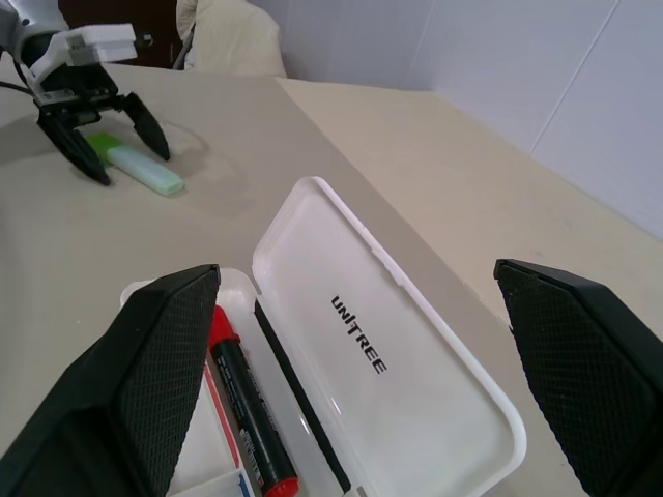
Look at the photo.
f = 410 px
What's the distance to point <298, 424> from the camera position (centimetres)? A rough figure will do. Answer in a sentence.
It's about 23 cm away.
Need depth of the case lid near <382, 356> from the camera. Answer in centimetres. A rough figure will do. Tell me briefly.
About 21 cm from the camera.
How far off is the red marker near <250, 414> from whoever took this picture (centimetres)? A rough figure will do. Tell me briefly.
Roughly 22 cm from the viewpoint.
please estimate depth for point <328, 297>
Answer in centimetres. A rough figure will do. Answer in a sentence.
I'd say 24 cm.
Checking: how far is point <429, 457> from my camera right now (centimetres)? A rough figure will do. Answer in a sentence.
The depth is 18 cm.
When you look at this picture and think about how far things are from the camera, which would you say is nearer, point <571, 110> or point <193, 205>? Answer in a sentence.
The nearer one is point <193, 205>.
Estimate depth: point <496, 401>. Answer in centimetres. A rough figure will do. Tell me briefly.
Maybe 16 cm.
